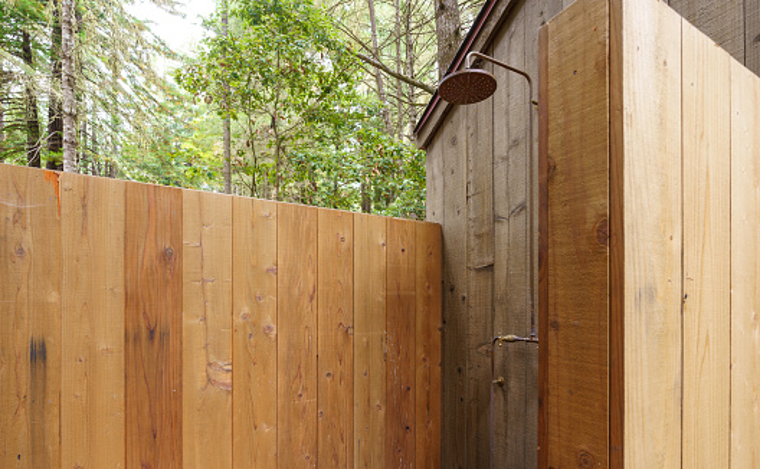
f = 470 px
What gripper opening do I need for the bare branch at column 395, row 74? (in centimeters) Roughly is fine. approx. 5 cm
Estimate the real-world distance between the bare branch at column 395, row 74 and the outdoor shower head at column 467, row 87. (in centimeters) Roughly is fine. approx. 290 cm
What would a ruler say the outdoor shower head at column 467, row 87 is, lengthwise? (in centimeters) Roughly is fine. approx. 21 cm
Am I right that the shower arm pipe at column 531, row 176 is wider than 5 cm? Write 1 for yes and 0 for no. 0
